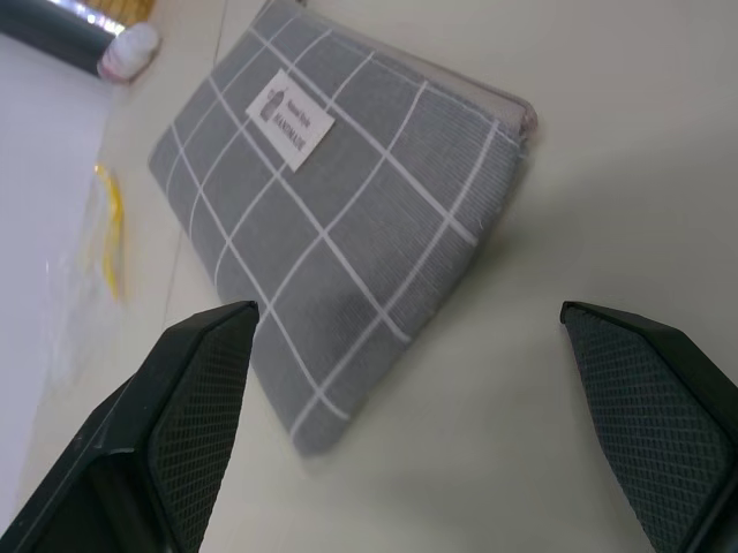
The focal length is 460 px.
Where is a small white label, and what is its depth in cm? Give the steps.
Position in the image: (285, 114)
Endpoints: (268, 140), (309, 97)
Apparent size = sqrt((309 - 268)**2 + (140 - 97)**2) = 59 px
Physical size ~ 2.4 cm
Depth = focal length * physical size / apparent size = 460 * 2.4 / 59 = 18.7 cm
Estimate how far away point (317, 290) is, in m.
0.146
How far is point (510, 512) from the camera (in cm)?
9.7
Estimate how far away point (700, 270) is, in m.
0.084
